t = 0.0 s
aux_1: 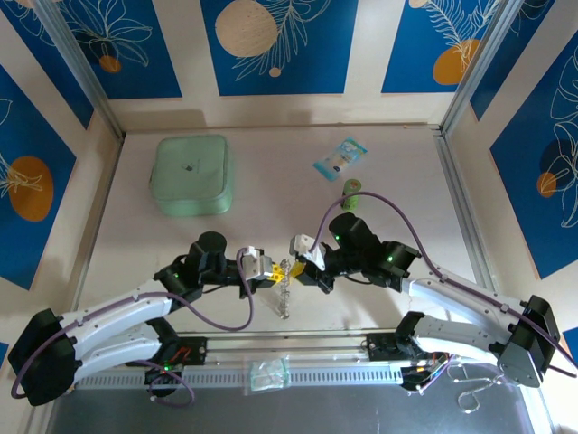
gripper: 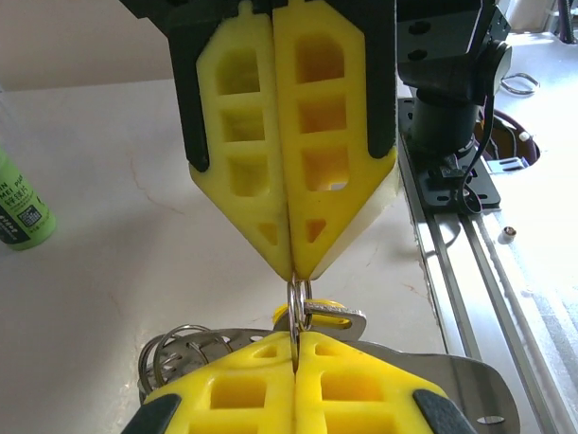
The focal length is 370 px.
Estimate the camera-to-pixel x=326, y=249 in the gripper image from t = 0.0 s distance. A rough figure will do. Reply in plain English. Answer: It's 9 cm away.
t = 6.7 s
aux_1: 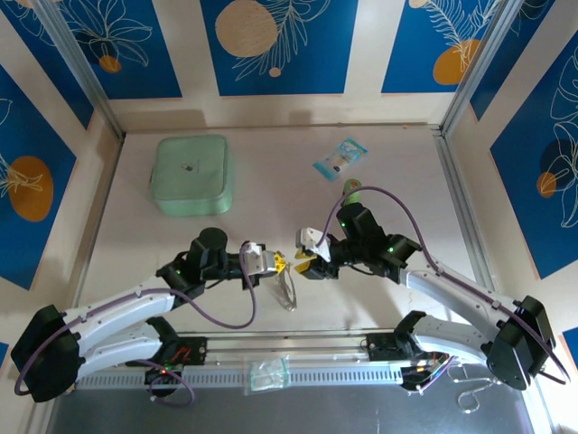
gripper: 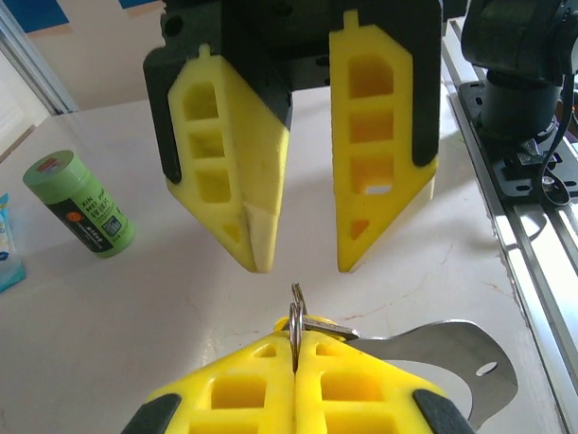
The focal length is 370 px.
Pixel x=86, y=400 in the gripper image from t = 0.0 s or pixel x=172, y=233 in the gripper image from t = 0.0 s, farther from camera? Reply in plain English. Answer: Pixel x=172, y=233 in the gripper image from t = 0.0 s sits farther back.
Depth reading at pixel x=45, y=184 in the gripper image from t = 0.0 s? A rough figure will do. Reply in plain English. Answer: Maybe 44 cm.
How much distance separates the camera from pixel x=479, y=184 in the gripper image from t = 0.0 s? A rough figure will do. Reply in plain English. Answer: 35 cm.
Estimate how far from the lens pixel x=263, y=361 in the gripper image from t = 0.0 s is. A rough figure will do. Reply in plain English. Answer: Somewhere near 8 cm.
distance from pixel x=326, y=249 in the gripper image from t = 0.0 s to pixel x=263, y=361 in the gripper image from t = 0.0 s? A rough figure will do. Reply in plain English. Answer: It's about 3 cm.
